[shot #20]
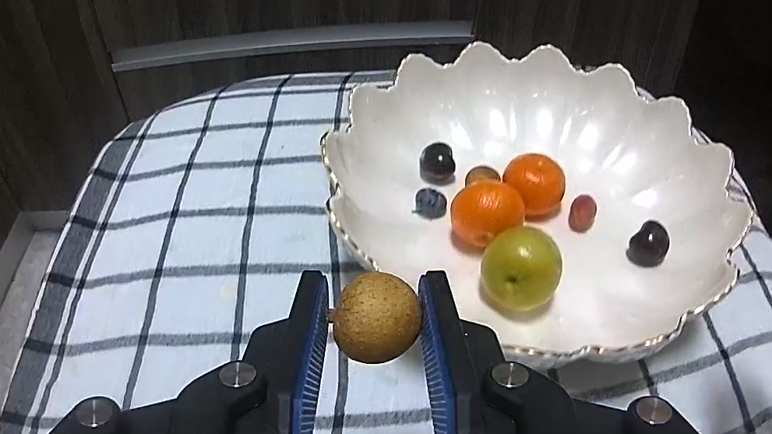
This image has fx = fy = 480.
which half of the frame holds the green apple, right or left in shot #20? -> Right
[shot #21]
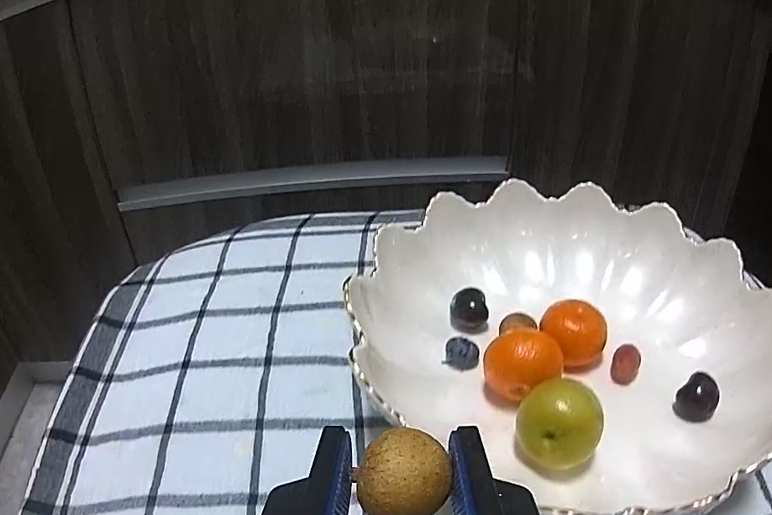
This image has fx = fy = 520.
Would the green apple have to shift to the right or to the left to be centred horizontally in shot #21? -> Left
